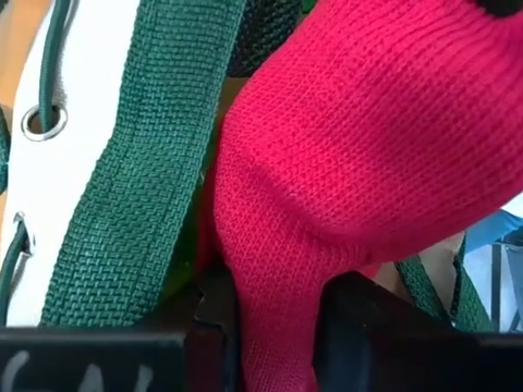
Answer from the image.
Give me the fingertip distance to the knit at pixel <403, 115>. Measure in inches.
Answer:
around 2.4 inches
